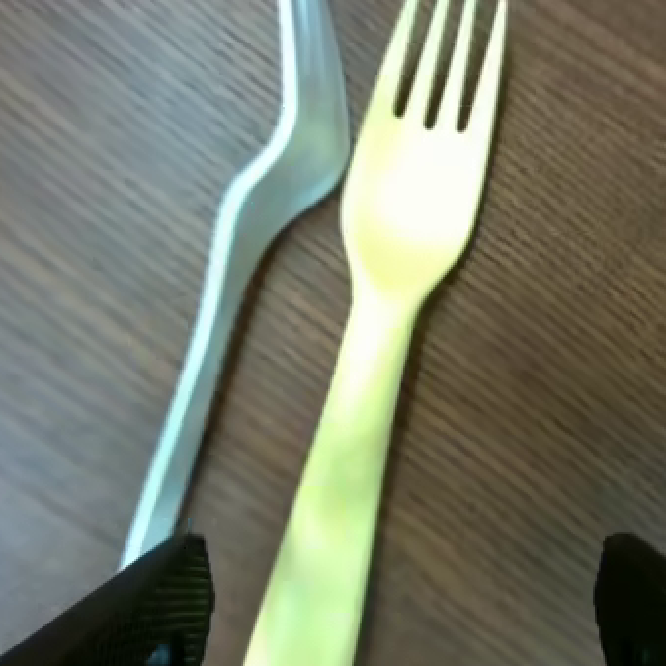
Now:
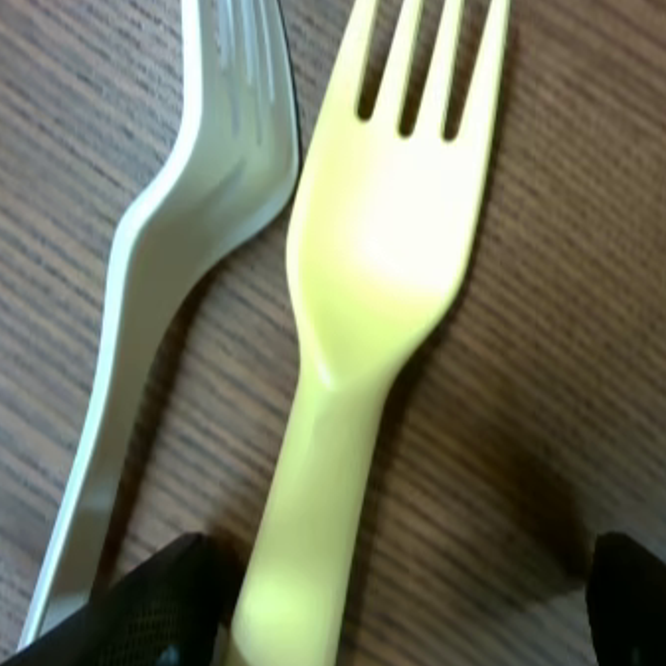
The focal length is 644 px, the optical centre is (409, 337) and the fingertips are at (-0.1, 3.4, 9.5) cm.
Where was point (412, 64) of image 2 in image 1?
[434, 75]
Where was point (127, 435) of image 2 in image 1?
[219, 355]
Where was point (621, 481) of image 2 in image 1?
[591, 390]
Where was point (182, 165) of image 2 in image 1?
[284, 143]
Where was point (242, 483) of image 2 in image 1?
[304, 390]
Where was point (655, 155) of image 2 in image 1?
[613, 143]
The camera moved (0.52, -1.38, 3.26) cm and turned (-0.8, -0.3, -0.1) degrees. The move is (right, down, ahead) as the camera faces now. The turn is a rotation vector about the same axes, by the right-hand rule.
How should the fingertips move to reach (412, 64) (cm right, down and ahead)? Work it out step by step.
In image 1: (434, 75)
Lens distortion: small
With the camera's turn undone = (434, 75) rotated by (0.8, 0.3, 0.1) degrees = (438, 64)
Shift in x = 438 - 412 = 26 px
Pixels from centre = 438 - 409 = 29 px
Depth = (focal length × move right - pixels from centre × move ahead) / shift = (644 × 0.52 - 29 × 3.26) / 26 = (334.88 - 94.54) / 26 = 240.34 / 26 = 9.2 cm
Right of the camera = (x - centre x) × depth / focal length = (412 - 409) × 9.2 / 644 = 0.0 cm
Down from the camera = (y - centre y) × depth / focal length = (64 - 337) × 9.2 / 644 = -3.9 cm
Offset = (right, down, depth) - fingertips = (0.0, -3.9, 9.2) - (-0.1, 3.4, 9.5) = (0.1, -7.3, -0.3) cm
Between the fingers? no
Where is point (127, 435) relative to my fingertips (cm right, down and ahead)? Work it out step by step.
In image 1: (219, 355)
Lens distortion: small
With the camera's turn undone = (219, 355) rotated by (0.8, 0.3, 0.1) degrees = (223, 346)
Shift in x = 223 - 127 = 96 px
Pixels from centre = 223 - 409 = -186 px
Depth = (focal length × move right - pixels from centre × move ahead) / shift = (644 × 0.52 - (-186) × 3.26) / 96 = (334.88 - (-606.36)) / 96 = 941.24 / 96 = 9.8 cm
Right of the camera = (x - centre x) × depth / focal length = (127 - 409) × 9.8 / 644 = -4.3 cm
Down from the camera = (y - centre y) × depth / focal length = (435 - 337) × 9.8 / 644 = 1.5 cm
Offset = (right, down, depth) - fingertips = (-4.3, 1.5, 9.8) - (-0.1, 3.4, 9.5) = (-4.2, -1.9, 0.3) cm
Between the fingers? maybe
